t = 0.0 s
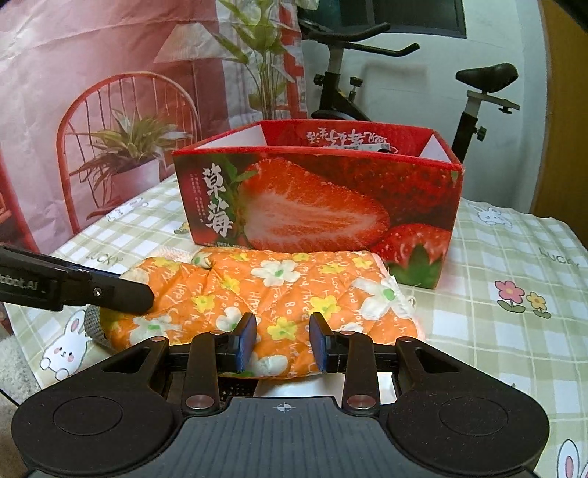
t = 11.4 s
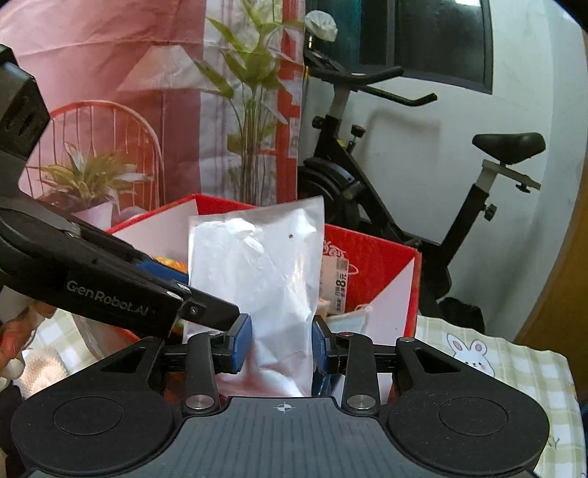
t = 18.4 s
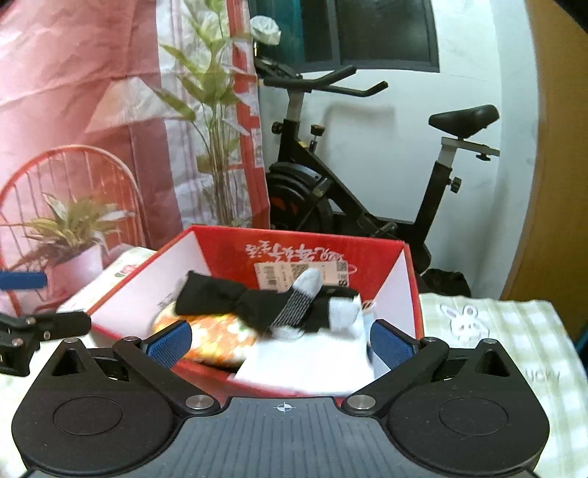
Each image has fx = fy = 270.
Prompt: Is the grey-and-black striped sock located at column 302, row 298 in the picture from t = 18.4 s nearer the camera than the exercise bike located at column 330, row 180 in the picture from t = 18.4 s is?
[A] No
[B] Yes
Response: B

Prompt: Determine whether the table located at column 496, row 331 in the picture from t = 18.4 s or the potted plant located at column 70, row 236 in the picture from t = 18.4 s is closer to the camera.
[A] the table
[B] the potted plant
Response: A

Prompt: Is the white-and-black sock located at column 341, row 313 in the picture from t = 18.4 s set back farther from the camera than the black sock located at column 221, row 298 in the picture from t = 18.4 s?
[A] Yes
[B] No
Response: B

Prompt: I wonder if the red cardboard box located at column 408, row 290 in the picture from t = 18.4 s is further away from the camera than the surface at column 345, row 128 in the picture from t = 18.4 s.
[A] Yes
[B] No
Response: B

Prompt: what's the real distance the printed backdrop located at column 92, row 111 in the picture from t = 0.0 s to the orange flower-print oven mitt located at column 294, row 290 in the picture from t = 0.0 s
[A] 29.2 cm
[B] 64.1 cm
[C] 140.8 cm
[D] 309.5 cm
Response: B

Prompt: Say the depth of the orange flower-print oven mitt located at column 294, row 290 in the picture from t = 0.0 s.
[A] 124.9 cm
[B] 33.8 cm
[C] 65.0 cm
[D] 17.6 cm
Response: D

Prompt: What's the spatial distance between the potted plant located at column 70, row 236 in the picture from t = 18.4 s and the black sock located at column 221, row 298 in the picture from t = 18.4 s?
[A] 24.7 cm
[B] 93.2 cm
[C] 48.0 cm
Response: C

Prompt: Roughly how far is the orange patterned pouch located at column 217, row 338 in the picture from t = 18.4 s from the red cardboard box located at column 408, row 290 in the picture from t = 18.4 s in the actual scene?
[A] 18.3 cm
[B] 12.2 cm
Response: A

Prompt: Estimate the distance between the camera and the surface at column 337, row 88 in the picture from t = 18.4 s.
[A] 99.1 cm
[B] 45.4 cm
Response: A

